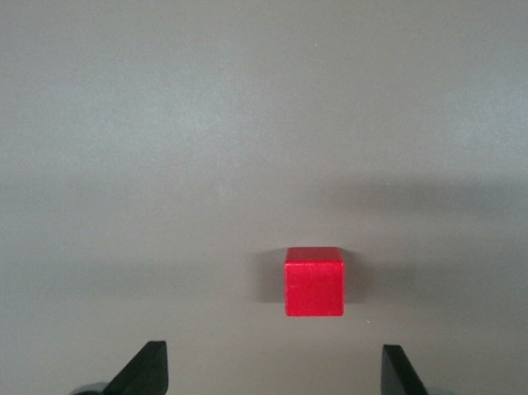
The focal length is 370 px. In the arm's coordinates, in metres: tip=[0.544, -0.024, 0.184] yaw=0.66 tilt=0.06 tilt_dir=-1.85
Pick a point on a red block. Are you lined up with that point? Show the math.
Red block: at (315, 269)
Spot straight below the gripper: (293, 282)
Gap right in the image: about 0.017 m
Gap up in the image: about 0.011 m
Image right, in the arm's axes = (cos(yaw), sin(yaw)) = (cos(0.66), sin(0.66)) = (0.790, 0.613)
Image up, in the arm's axes = (-sin(yaw), cos(yaw)) = (-0.613, 0.790)
Move = gap right * image right + gap up * image up = 0.017 * (0.790, 0.613) + 0.011 * (-0.613, 0.790) = (0.007, 0.019) m
Goal = tip + move = (0.544, -0.024) + (0.007, 0.019) = (0.551, -0.005) m
Distance to move = sqrt(0.007^2 + 0.019^2) = 0.02025 m
Lined up (within 0.02 m)? 0.02025 >= 0.02, so no
